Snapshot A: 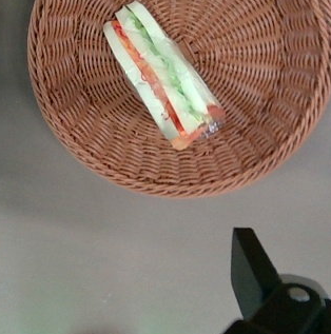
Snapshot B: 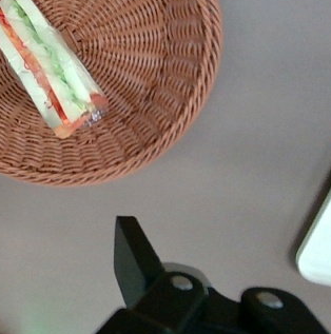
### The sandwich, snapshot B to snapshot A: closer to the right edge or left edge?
Right edge

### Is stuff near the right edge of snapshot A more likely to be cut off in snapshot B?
No

